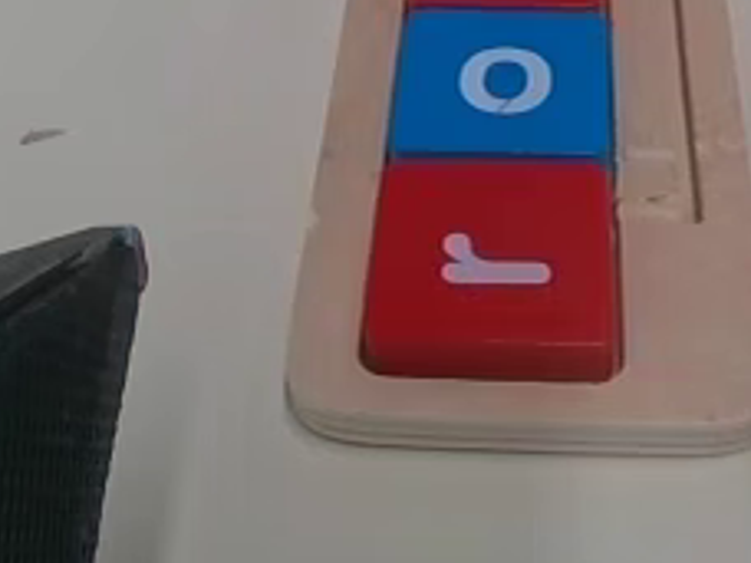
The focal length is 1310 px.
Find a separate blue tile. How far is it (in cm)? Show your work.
Pixel: (515, 80)
Endpoints: (397, 82), (611, 86)
Span in pixels = √((611 − 397)² + (86 − 82)²) = 214 px
Physical span ≈ 3.1 cm
Depth = focal length × physical span / span in pixels = 1310 × 3.1 / 214 = 19.0 cm
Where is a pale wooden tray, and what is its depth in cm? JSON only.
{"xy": [696, 383], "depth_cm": 16.0}
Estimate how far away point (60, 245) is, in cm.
9.7
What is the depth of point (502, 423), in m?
0.157
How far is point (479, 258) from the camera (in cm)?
16.7
